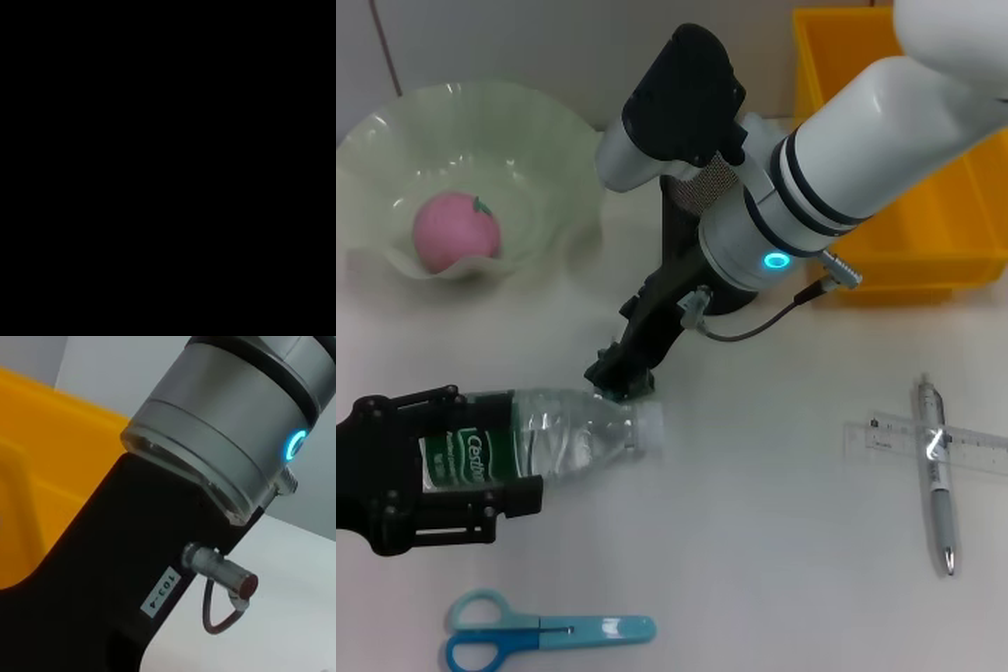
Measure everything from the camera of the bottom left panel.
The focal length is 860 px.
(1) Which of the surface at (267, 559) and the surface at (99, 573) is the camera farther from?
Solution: the surface at (267, 559)
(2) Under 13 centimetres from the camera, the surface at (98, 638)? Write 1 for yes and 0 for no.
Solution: 0
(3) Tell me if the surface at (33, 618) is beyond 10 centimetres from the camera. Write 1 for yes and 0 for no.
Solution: 1
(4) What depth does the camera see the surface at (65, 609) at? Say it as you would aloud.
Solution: twenty-seven centimetres
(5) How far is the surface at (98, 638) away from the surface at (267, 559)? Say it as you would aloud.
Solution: fifty centimetres
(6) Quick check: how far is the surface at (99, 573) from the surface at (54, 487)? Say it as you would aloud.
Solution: thirty-one centimetres
